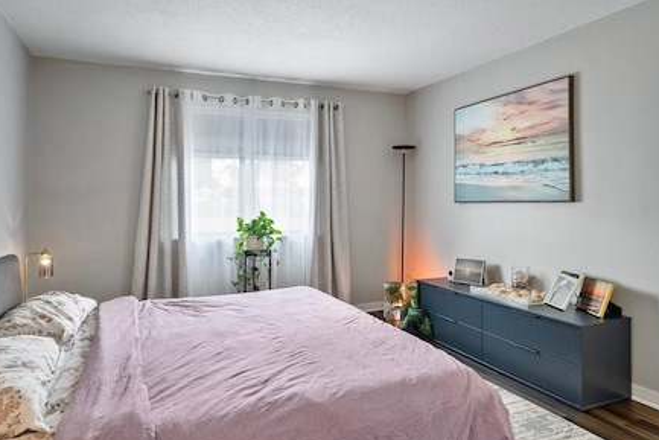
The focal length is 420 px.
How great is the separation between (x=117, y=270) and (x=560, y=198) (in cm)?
385

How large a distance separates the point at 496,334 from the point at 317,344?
1784 millimetres

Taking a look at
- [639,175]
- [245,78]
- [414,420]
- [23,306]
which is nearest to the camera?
[414,420]

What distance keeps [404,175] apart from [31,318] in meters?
4.01

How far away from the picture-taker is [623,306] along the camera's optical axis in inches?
117

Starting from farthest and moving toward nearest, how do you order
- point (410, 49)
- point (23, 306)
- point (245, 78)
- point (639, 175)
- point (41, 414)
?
point (245, 78), point (410, 49), point (639, 175), point (23, 306), point (41, 414)

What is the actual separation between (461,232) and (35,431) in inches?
150

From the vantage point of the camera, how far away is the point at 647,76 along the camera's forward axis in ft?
9.10

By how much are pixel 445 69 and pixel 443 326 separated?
245 cm

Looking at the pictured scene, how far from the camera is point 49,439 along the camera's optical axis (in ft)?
4.32

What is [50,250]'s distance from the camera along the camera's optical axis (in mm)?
3646

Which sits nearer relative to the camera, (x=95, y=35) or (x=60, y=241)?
(x=95, y=35)

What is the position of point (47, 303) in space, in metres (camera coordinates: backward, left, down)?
(-2.38, 1.64, 0.48)

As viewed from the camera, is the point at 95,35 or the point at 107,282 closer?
the point at 95,35

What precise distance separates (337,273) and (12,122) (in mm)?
3257

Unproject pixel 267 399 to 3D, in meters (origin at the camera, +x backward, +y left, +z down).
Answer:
(-1.62, 0.24, 0.68)

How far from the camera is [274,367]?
1923mm

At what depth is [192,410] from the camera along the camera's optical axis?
1519 millimetres

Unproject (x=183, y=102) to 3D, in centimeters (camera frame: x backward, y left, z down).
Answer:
(-396, 143, -115)

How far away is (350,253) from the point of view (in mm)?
4896

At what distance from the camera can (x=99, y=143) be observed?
375 cm

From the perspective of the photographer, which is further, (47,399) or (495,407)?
(495,407)

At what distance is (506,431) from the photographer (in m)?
1.85
